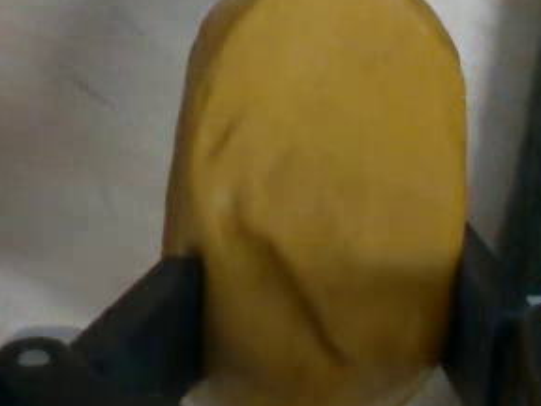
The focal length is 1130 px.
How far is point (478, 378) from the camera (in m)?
0.162
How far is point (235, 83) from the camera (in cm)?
17.9
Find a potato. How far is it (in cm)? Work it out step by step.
Location: (325, 213)
Edge pixels: (166, 209), (464, 209)
Apparent span = 464 − 166 = 298 px
Real span ≈ 4.7 cm
Depth = focal length × real span ÷ apparent span = 1130 × 4.7 ÷ 298 = 17.8 cm
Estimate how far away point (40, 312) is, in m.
0.258
